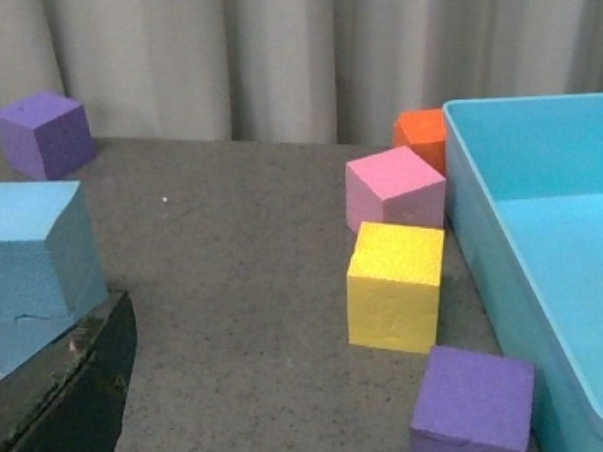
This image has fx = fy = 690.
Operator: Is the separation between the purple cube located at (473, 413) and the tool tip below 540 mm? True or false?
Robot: True
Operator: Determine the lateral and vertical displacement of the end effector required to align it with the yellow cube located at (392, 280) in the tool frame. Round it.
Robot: Right: 2 cm / down: 22 cm
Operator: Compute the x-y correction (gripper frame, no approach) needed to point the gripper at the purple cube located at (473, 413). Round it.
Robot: Right: 6 cm / down: 22 cm
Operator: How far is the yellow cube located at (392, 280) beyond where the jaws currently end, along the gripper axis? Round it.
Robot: 26 cm
